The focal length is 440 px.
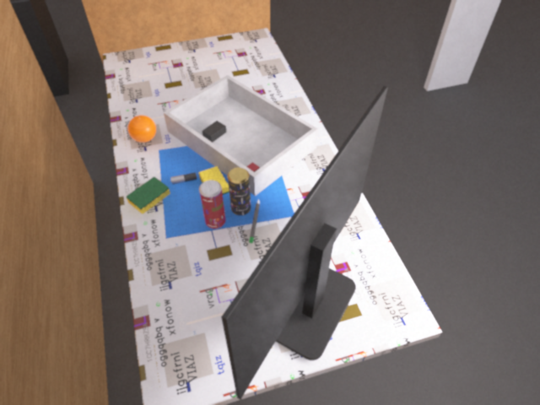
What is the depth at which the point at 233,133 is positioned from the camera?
1.365 m

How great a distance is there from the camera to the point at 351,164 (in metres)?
0.815

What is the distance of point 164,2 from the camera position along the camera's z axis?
157.5cm

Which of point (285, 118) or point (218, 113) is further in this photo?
point (218, 113)

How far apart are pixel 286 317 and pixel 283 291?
5.19 inches

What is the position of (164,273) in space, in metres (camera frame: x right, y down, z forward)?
(-0.250, 0.169, 1.057)

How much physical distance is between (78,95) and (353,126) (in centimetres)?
157.5

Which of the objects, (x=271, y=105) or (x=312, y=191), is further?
(x=271, y=105)

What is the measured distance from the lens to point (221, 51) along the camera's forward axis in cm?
166.2

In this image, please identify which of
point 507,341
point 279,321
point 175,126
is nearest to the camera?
point 279,321

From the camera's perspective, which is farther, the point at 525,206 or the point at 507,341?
the point at 525,206

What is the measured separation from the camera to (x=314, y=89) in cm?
260.1

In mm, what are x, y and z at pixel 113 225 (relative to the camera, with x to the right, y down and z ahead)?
(-694, 103, 1970)

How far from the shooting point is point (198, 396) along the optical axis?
2.886 ft

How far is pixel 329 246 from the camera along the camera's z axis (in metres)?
0.802

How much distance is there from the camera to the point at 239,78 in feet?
5.088

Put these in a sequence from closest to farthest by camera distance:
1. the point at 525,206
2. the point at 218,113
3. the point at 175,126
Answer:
the point at 175,126 < the point at 218,113 < the point at 525,206

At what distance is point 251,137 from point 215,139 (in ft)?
0.353

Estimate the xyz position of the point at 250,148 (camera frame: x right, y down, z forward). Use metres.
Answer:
(-0.059, -0.162, 1.325)

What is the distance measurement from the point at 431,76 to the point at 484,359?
157.7cm

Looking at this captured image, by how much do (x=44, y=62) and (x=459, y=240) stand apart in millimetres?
2273

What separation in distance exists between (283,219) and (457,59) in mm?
1853

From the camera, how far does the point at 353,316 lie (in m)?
0.987
